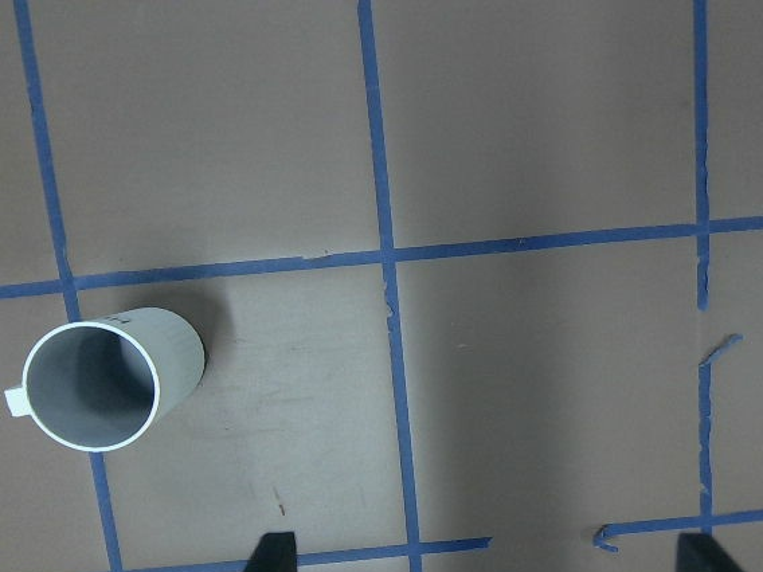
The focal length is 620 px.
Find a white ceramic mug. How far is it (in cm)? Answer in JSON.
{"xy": [102, 376], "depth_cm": 45.6}
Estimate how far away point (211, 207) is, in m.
0.456
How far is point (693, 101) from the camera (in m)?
0.455
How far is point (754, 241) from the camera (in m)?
0.473
